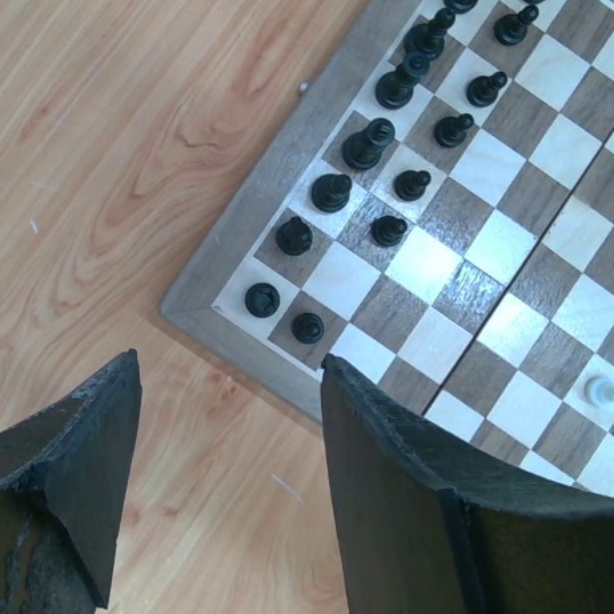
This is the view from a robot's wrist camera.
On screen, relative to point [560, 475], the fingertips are higher.
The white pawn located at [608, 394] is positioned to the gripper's right.
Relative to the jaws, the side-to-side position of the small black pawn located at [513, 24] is 14cm to the right.
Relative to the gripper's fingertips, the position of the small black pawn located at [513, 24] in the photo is higher.
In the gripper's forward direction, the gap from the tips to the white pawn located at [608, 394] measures 7cm.
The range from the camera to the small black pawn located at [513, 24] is 29cm.
